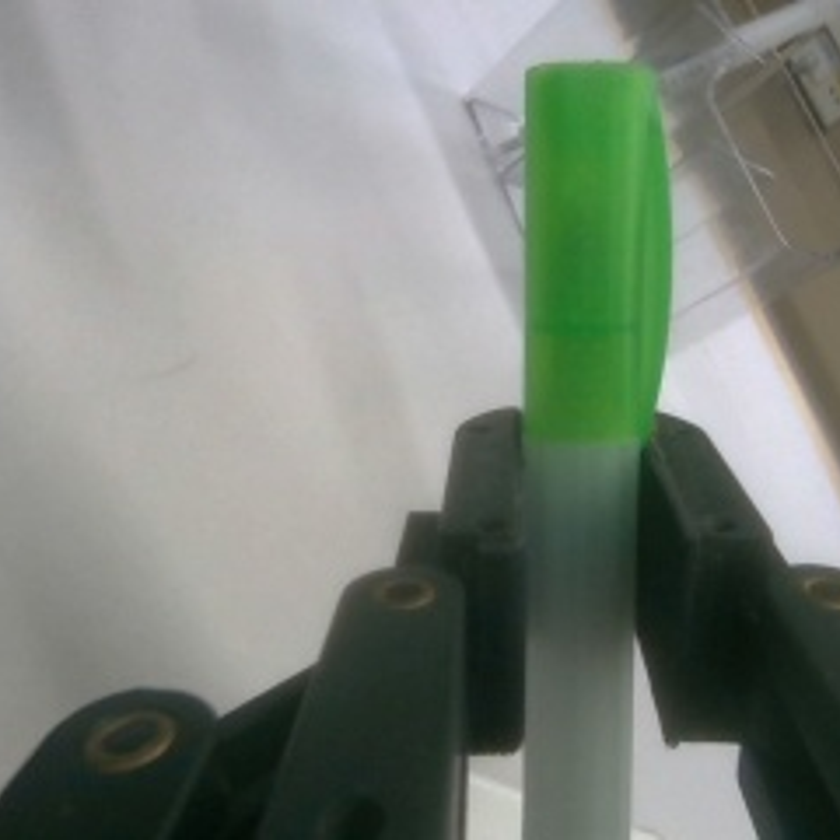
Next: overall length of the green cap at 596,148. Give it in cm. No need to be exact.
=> 4
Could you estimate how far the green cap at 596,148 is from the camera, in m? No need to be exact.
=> 0.08
